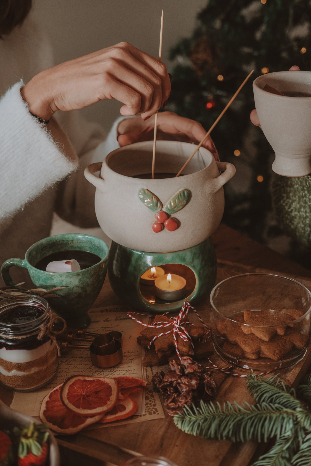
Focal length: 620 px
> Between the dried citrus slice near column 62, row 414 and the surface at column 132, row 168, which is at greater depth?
the surface at column 132, row 168
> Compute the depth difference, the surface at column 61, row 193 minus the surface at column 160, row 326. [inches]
10.6 inches
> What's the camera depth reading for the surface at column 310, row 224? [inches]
36.2 inches
